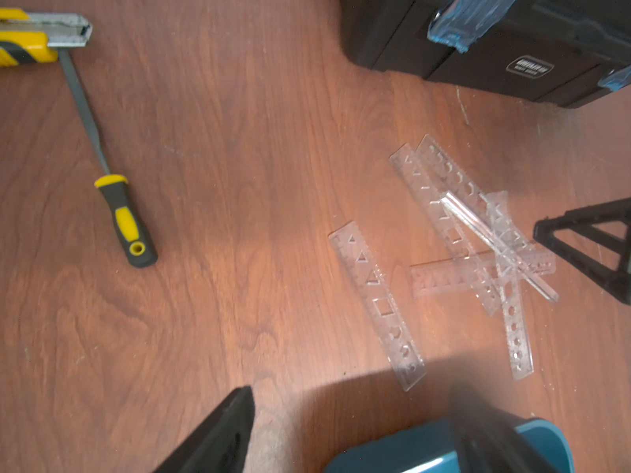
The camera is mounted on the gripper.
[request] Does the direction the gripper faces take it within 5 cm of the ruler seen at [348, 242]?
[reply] yes
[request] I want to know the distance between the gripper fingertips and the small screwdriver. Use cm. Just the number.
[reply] 18.0
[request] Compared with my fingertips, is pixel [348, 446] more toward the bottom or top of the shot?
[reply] bottom
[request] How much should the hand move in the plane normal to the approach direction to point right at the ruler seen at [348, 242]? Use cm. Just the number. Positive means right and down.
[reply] (-0.7, 2.8)
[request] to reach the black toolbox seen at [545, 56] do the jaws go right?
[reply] yes
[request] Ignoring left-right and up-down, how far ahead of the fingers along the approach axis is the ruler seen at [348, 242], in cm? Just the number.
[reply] 16.2
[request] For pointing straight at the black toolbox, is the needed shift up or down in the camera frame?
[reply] up
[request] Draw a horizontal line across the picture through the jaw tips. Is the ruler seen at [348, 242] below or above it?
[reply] above
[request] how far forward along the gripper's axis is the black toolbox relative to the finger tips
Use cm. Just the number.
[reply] 26.8
